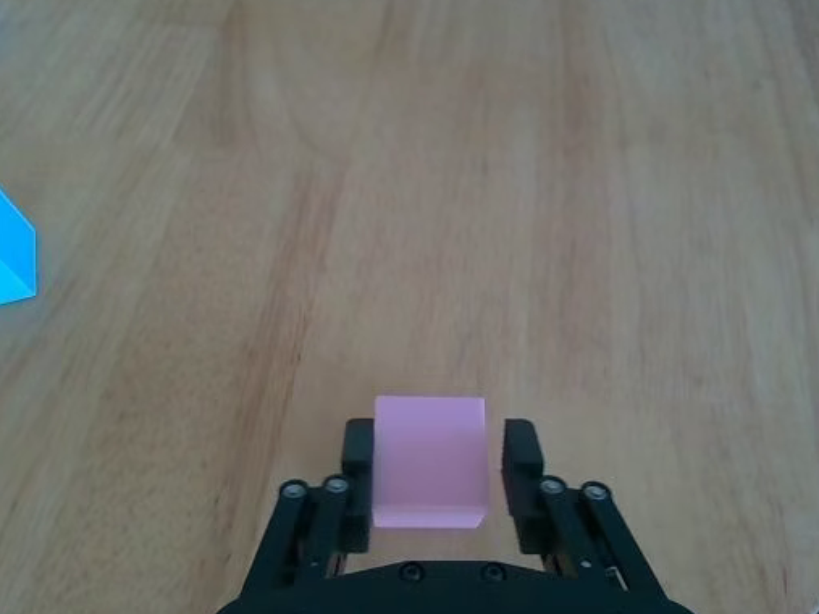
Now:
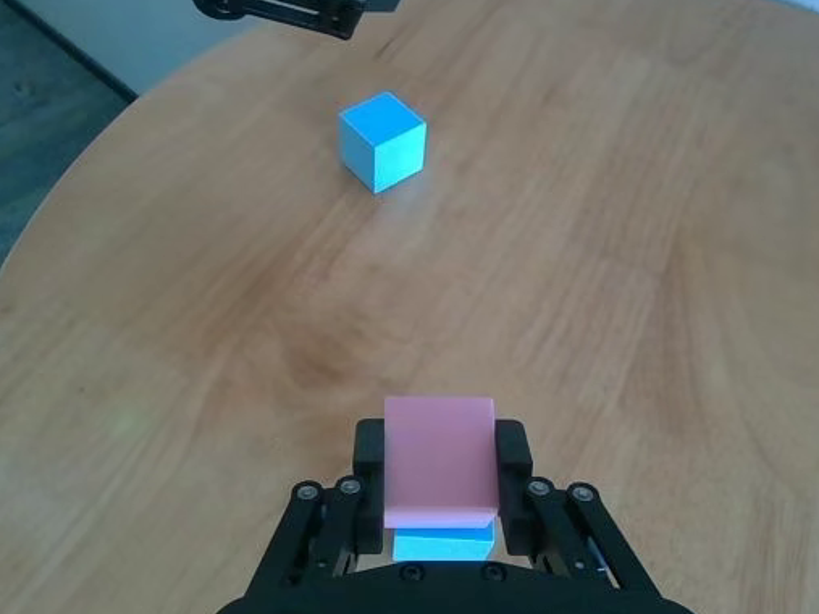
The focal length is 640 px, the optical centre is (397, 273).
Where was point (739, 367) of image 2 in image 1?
[290, 79]
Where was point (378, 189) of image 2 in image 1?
out of view
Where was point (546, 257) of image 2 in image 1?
[109, 38]
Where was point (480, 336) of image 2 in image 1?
[41, 119]
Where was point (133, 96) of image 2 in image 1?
out of view
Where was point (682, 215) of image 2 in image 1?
out of view
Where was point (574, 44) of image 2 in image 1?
out of view
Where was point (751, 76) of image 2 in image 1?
out of view
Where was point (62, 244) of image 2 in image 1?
out of view
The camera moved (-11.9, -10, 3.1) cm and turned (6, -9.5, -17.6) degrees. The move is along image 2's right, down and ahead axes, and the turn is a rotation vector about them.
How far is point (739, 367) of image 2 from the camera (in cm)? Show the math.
Match in image 1: (290, 79)
Lens distortion: small
Corrected for the turn = (290, 79) rotated by (-6, 9.5, 17.6) degrees = (448, 144)
Parallax in x = 448 - 739 = -291 px
Pixels from centre = 448 - 397 = 51 px
Depth = (focal length · move right - pixels from centre · move ahead) / parallax = (640 · (-11.9) - 51 · 3.1) / (-291) = (-7616 - 158.1) / (-291) = -7774.1 / (-291) = 26.7 cm
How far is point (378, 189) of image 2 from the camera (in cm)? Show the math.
Match in image 1: out of view, so can't triangulate
Depth by eye ≈ 31.4 cm
